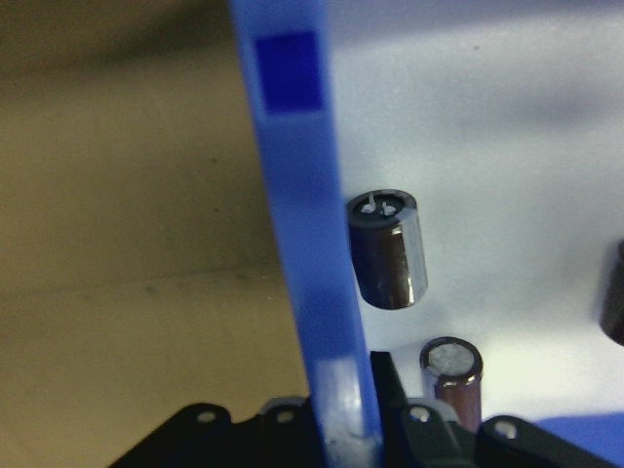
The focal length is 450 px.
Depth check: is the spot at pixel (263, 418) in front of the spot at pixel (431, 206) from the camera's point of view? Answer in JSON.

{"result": true}

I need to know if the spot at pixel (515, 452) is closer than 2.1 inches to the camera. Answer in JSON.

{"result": false}

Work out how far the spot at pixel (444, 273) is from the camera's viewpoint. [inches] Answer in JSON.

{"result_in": 8.6}

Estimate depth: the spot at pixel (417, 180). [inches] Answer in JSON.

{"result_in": 7.6}

